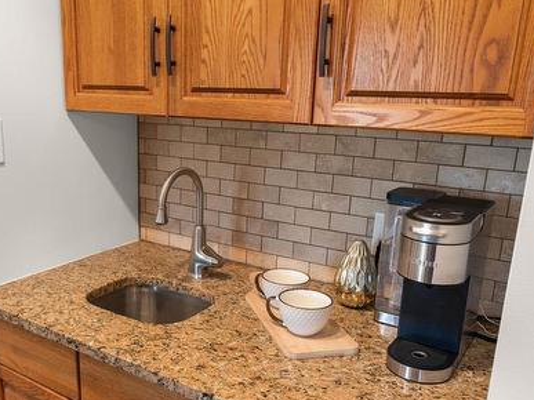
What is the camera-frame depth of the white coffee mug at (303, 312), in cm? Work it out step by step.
Edges: (265, 306), (333, 306)
Real size parallel to the image plane ~ 15.1 cm
Size in pixels = 333 - 265 = 68 px
Focal length ~ 490 px
Distance from the camera = focal length * real size / size in pixels = 490 * 15.1 / 68 = 108.8 cm
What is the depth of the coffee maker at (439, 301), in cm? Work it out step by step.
Edges: (450, 195), (412, 382)
Real size parallel to the image plane ~ 37.6 cm
Size in pixels = sqrt((450 - 412)**2 + (382 - 195)**2) = 191 px
Distance from the camera = focal length * real size / size in pixels = 490 * 37.6 / 191 = 96.5 cm
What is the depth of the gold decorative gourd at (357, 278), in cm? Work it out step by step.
Edges: (355, 240), (355, 309)
Real size parallel to the image plane ~ 17.9 cm
Size in pixels = 309 - 240 = 69 px
Distance from the camera = focal length * real size / size in pixels = 490 * 17.9 / 69 = 127.1 cm
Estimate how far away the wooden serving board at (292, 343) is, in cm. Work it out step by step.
Edges: (246, 300), (358, 348)
Real size parallel to the image plane ~ 26.9 cm
Size in pixels = sqrt((358 - 246)**2 + (348 - 300)**2) = 122 px
Distance from the camera = focal length * real size / size in pixels = 490 * 26.9 / 122 = 108.0 cm
